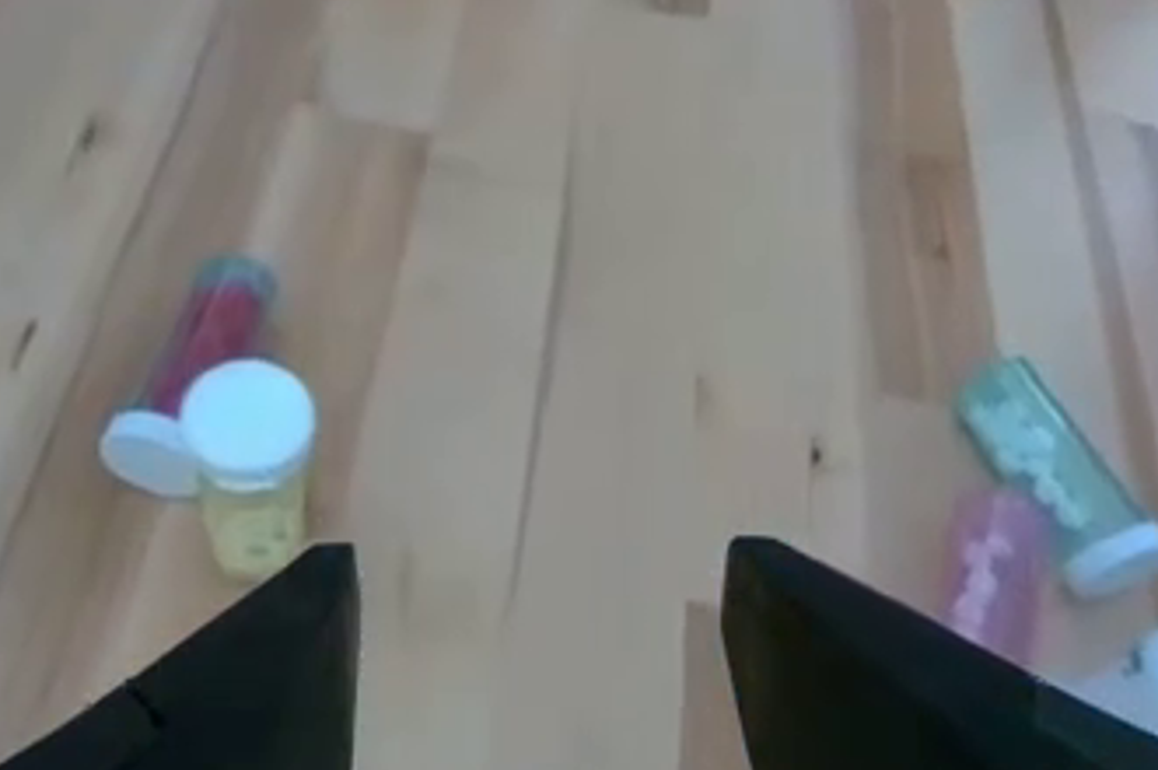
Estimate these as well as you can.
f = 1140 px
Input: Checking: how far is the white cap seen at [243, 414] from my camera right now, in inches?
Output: 8.9 in
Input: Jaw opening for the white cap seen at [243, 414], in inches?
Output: 1.0 in
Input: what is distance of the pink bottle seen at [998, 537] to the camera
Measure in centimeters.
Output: 28.6 cm
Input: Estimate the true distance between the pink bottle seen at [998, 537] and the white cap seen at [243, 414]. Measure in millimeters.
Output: 193 mm
